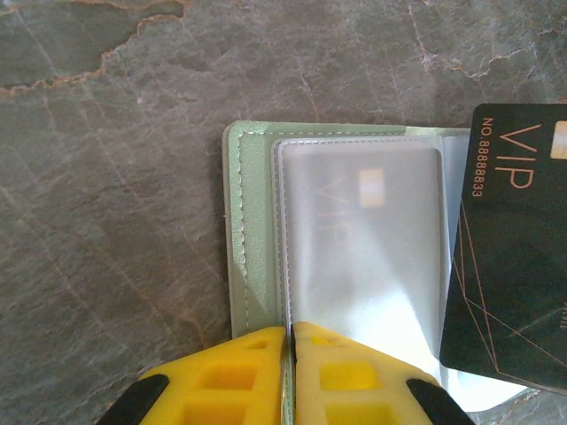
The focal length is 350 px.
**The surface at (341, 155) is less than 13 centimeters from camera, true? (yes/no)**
Yes.

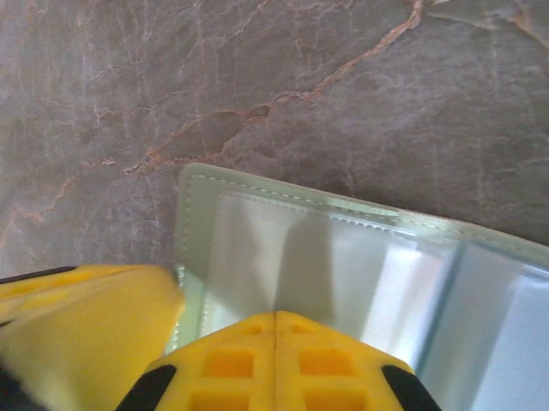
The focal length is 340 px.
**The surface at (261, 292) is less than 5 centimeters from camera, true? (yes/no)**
No.

